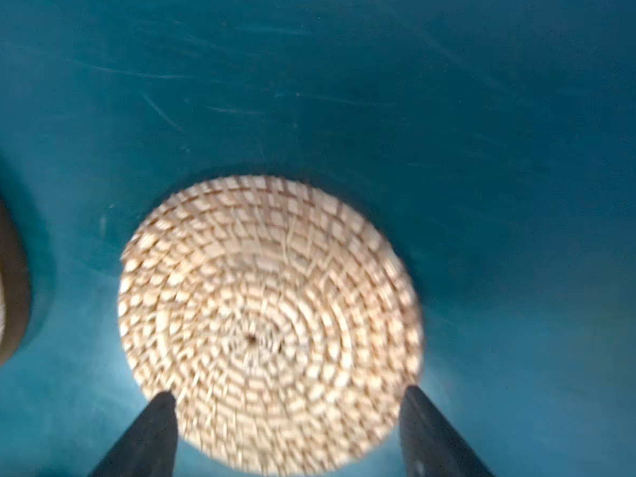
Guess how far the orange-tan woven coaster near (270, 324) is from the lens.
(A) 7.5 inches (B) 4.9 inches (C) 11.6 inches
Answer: B
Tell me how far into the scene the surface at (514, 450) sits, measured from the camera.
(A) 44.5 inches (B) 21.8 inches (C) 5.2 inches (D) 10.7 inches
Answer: C
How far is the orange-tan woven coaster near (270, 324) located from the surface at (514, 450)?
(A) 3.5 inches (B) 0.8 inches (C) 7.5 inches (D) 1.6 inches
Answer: A
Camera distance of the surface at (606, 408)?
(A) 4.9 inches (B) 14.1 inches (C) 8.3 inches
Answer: A
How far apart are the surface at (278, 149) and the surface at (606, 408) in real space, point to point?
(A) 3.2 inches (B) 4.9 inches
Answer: B
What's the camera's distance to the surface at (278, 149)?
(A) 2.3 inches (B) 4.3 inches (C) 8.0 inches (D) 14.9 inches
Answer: B
